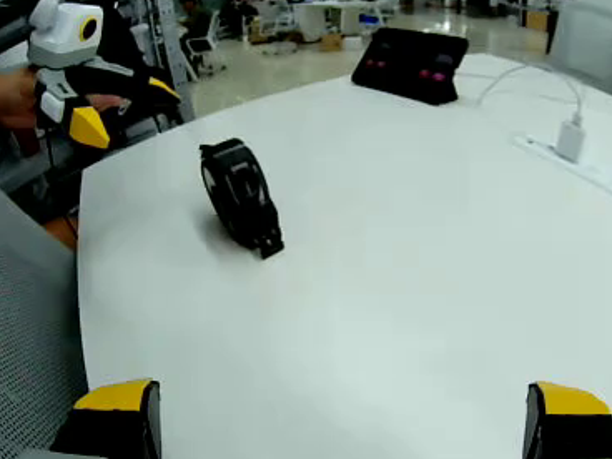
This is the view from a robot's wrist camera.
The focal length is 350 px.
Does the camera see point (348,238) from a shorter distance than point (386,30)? yes
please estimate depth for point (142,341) 24.6 centimetres
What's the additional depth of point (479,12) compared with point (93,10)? 413.5 centimetres
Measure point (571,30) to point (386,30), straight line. 67.0 centimetres
